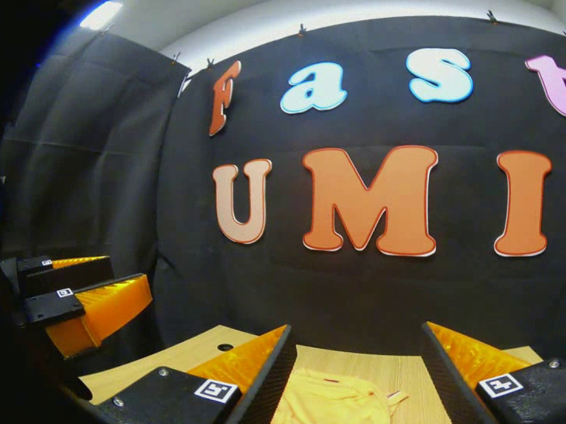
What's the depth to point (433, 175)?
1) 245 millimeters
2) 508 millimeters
2) 508 millimeters
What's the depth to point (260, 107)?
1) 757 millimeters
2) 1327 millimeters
1) 757 millimeters
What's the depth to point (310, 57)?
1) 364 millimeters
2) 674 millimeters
2) 674 millimeters
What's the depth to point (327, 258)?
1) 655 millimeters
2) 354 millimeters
1) 655 millimeters
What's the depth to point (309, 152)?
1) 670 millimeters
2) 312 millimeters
1) 670 millimeters
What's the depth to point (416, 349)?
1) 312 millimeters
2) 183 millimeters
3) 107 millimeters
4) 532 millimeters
4) 532 millimeters
